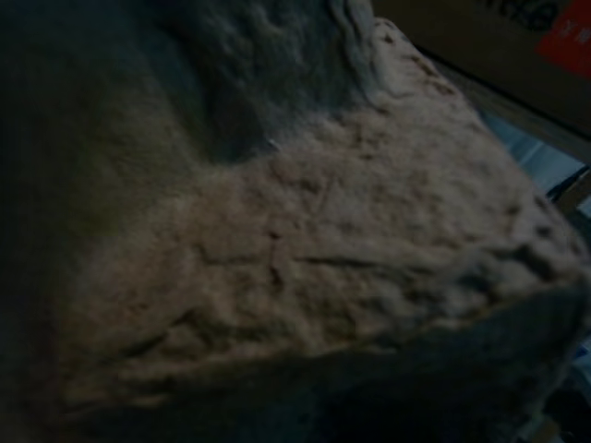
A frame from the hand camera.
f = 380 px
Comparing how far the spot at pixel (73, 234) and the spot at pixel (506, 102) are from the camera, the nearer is the spot at pixel (73, 234).
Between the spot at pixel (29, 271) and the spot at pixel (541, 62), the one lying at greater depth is the spot at pixel (541, 62).
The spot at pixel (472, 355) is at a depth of 6.2 cm.
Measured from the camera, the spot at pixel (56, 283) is 6.1 cm away.
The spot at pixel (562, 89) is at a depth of 44.3 cm.
